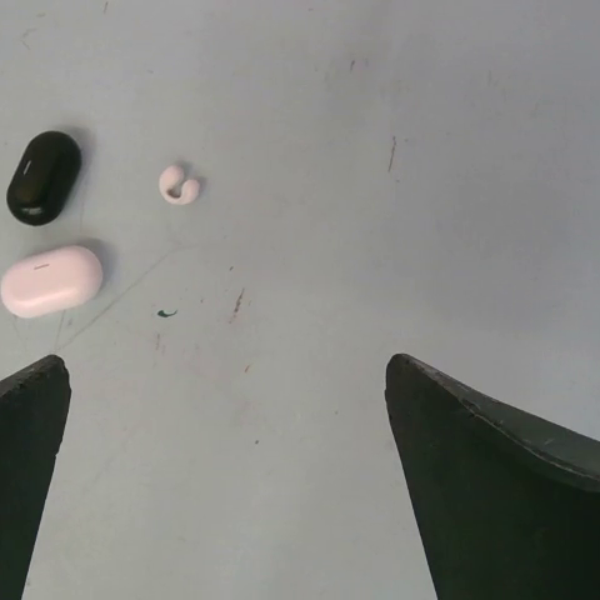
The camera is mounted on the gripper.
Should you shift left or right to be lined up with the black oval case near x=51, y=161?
Left.
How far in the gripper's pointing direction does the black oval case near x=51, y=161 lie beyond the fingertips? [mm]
215mm from the fingertips.
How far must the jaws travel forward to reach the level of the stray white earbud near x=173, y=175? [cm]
Looks like 20.7cm.
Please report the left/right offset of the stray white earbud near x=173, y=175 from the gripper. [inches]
Estimate: 1.4in to the left.
